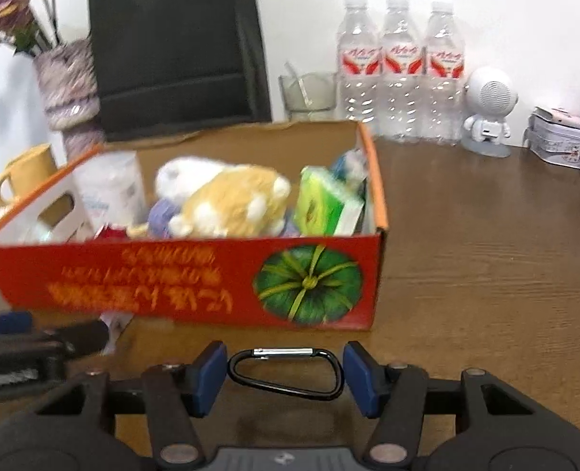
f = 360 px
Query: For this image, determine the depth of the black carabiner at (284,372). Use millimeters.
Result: It's roughly 189mm from the lens.
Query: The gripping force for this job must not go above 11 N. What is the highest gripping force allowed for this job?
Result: The highest gripping force allowed is 11 N.
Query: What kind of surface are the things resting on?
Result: They are resting on a brown tabletop.
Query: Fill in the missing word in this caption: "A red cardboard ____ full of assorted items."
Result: box
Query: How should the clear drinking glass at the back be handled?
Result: Grip gently and keep upright
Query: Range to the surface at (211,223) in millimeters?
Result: I'd say 223mm.
